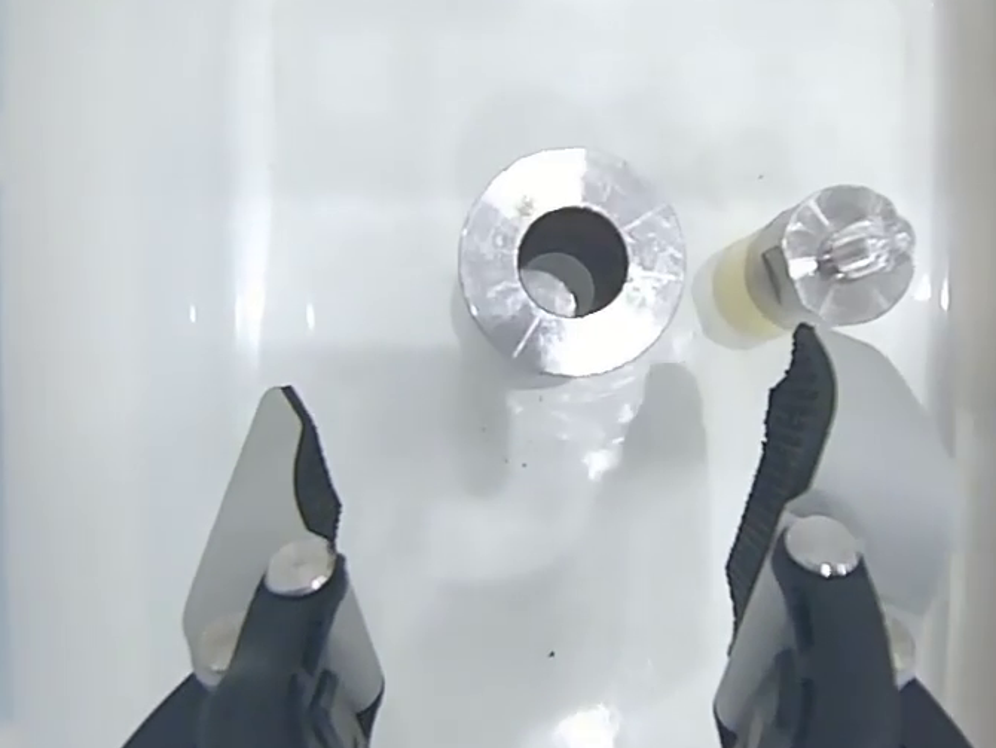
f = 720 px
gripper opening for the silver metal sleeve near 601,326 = 38 millimetres
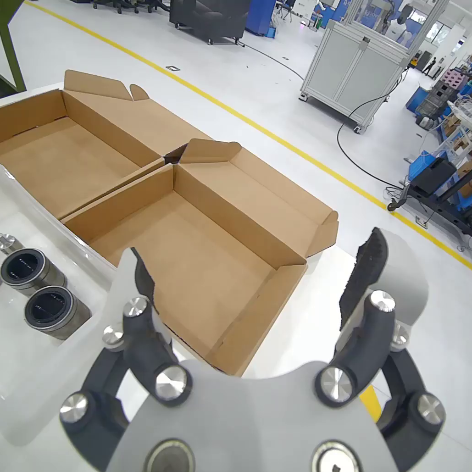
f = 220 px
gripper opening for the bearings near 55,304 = 65 millimetres
